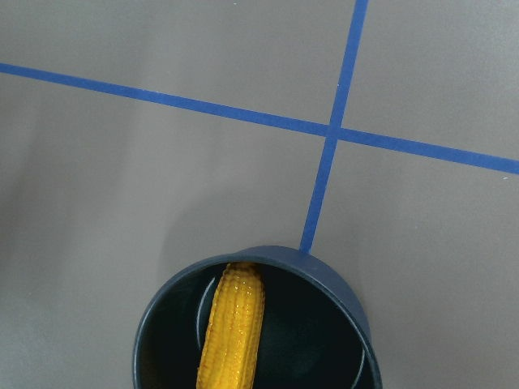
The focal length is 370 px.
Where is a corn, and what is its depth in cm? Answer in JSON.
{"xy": [229, 352], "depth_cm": 29.2}
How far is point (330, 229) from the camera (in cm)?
31.8
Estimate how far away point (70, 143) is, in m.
0.39
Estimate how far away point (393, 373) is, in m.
0.31
